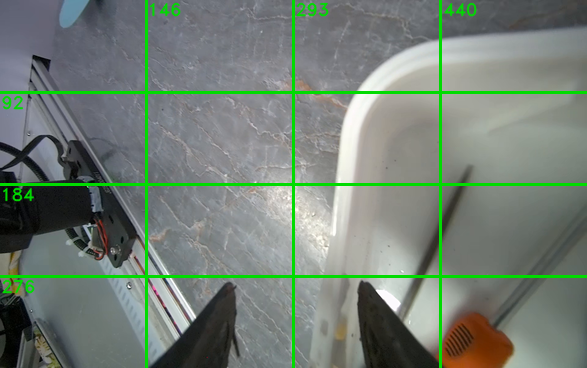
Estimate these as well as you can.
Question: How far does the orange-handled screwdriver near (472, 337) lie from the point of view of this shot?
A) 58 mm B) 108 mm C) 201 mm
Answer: B) 108 mm

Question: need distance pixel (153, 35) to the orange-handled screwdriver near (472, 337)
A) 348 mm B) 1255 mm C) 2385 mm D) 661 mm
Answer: A) 348 mm

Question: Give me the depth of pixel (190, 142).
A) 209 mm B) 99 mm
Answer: A) 209 mm

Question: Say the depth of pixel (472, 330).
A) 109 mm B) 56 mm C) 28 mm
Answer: A) 109 mm

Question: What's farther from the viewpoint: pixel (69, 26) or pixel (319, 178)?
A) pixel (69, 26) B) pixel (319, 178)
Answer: A) pixel (69, 26)

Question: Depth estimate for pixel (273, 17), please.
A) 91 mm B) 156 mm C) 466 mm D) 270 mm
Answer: B) 156 mm

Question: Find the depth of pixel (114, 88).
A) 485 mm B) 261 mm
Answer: B) 261 mm

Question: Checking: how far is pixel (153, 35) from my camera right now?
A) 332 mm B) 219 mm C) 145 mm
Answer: B) 219 mm

